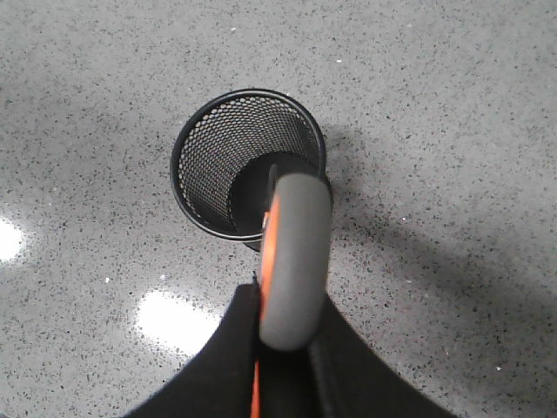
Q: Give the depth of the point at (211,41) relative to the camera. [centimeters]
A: Roughly 37.7cm.
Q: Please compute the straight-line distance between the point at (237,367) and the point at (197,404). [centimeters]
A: Around 1.2cm, point to point.
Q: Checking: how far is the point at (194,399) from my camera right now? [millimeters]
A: I'd estimate 65mm.
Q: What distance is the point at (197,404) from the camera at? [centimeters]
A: I'd say 6.4cm.
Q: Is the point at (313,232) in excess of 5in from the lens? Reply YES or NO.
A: NO
